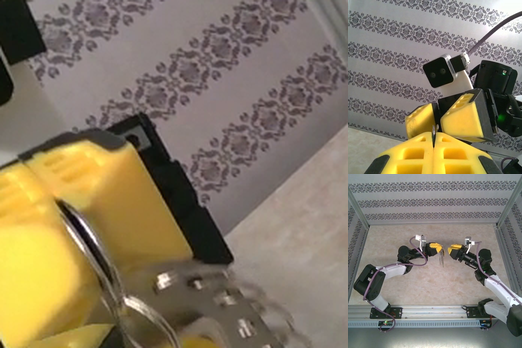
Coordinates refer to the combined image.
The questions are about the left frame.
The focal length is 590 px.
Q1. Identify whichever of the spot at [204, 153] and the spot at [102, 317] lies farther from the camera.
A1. spot at [204, 153]

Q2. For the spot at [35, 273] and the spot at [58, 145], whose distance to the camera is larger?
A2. spot at [58, 145]

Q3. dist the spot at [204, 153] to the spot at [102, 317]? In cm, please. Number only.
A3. 73

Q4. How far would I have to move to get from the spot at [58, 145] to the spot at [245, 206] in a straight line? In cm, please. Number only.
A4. 70

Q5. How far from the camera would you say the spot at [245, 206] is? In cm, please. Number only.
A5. 87

